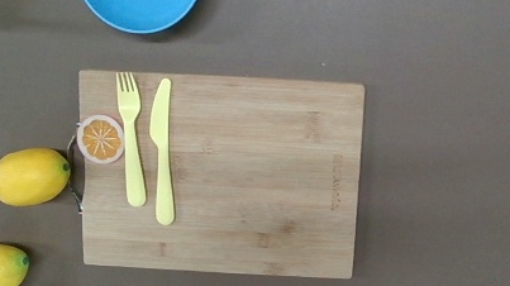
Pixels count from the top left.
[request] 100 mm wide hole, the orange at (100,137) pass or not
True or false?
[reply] true
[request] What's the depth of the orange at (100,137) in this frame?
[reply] 566 mm
